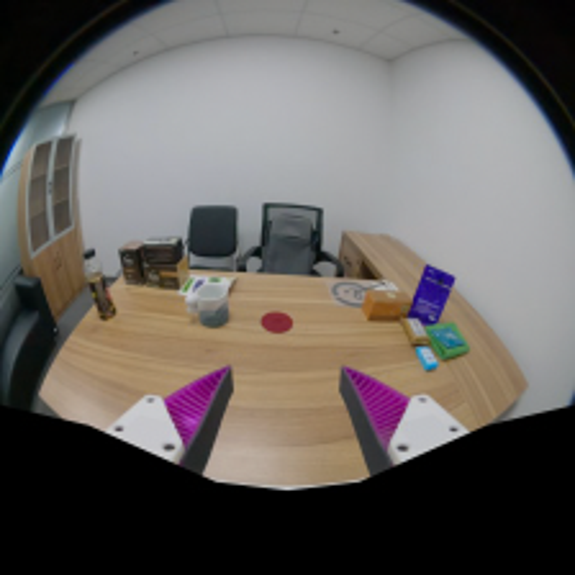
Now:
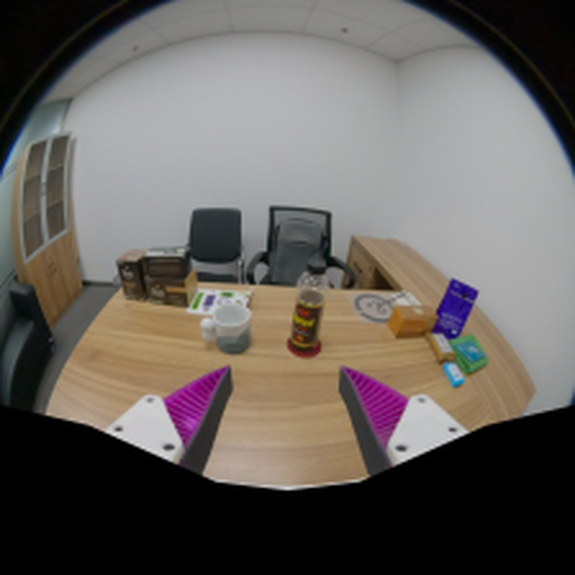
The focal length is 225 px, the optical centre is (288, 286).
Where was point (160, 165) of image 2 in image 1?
[161, 165]
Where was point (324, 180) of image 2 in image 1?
[317, 179]
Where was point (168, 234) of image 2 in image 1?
[168, 231]
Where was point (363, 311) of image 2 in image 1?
[339, 296]
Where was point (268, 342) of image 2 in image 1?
[247, 320]
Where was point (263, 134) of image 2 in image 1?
[258, 135]
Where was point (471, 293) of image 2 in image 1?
[448, 280]
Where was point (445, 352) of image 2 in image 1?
[419, 337]
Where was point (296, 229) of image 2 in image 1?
[287, 224]
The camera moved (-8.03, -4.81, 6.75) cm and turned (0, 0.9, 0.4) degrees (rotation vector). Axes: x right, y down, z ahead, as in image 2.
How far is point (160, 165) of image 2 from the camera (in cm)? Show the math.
Same point in image 1: (161, 165)
Lens distortion: too large to triangulate
Depth by eye ~ 143.3 cm
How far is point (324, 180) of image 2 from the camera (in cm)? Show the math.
Same point in image 1: (317, 179)
Lens distortion: too large to triangulate
Depth by eye ~ 166.4 cm
